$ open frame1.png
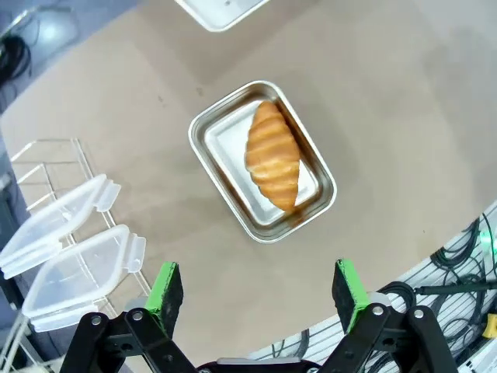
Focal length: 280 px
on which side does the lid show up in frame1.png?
Left.
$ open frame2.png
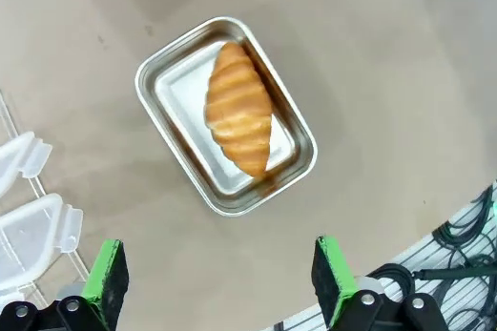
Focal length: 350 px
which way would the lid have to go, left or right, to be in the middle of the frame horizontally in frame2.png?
Right.
